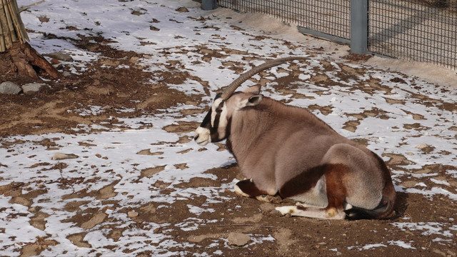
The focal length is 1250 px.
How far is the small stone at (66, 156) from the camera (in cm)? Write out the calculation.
Opposite edges: (52, 156), (78, 156)
Actual size ≈ 25.9 cm
Apparent size = 78 - 52 = 26 px
Distance from the camera = focal length · actual size / apparent size = 1250 · 25.9 / 26 = 1245.2 cm
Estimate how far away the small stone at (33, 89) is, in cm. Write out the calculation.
Opposite edges: (21, 89), (46, 85)
Actual size ≈ 29.5 cm
Apparent size = √((46 - 21)² + (89 - 85)²) = 25 px
Distance from the camera = focal length · actual size / apparent size = 1250 · 29.5 / 25 = 1475.0 cm
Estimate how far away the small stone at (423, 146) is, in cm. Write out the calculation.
Opposite edges: (416, 148), (428, 144)
Actual size ≈ 13.5 cm
Apparent size = √((428 - 416)² + (148 - 144)²) = 13 px
Distance from the camera = focal length · actual size / apparent size = 1250 · 13.5 / 13 = 1298.1 cm
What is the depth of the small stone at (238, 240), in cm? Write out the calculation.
Opposite edges: (227, 237), (250, 240)
Actual size ≈ 17.0 cm
Apparent size = √((250 - 227)² + (240 - 237)²) = 23 px
Distance from the camera = focal length · actual size / apparent size = 1250 · 17.0 / 23 = 923.9 cm
